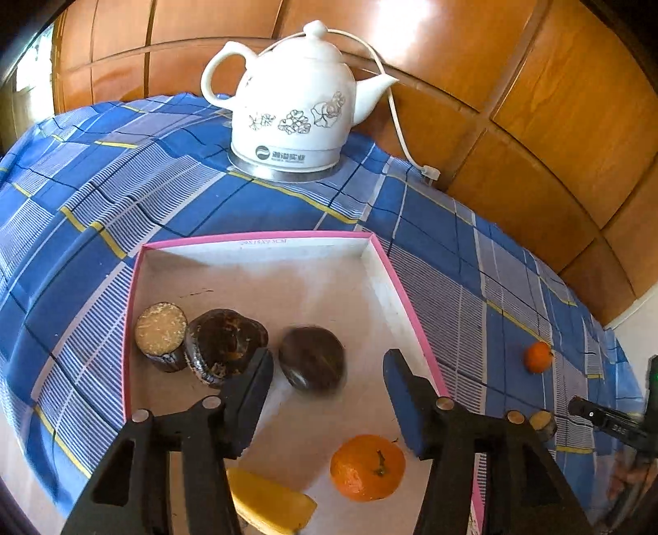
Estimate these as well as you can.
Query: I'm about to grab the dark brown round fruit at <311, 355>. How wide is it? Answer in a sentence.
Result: The width across the dark brown round fruit at <311, 355> works out to 3.9 cm.
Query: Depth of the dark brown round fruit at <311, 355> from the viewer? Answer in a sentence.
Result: The camera sees the dark brown round fruit at <311, 355> at a depth of 14.0 cm.
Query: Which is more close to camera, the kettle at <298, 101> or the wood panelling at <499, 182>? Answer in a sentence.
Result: Between the kettle at <298, 101> and the wood panelling at <499, 182>, the lens is nearest to the kettle.
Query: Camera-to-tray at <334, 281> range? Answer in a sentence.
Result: Seen from the camera, the tray at <334, 281> lies at a depth of 20.5 cm.
